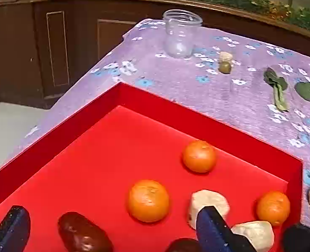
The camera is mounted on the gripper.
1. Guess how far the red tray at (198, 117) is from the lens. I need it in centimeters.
Roughly 28.2cm.
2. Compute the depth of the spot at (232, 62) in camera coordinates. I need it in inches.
Roughly 21.0in.
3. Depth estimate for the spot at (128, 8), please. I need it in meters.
Roughly 1.290m.
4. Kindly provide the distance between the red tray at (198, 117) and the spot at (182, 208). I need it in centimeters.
Roughly 10.5cm.
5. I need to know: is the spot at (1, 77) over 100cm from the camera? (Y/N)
Y.
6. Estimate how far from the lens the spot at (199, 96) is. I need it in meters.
Roughly 0.392m.
